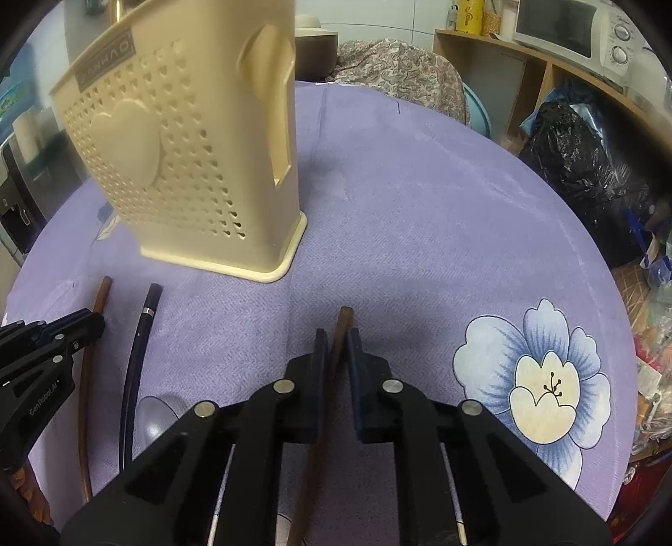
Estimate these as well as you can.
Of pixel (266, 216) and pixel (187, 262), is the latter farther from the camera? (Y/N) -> Y.
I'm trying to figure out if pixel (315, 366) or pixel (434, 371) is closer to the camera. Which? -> That would be pixel (315, 366).
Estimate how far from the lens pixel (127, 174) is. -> It's 3.7 inches away.
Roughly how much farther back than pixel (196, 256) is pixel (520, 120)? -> It's 18.8 inches farther away.
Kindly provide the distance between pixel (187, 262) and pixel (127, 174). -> I'd say 3.0 inches.
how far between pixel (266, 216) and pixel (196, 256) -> About 2.7 inches.
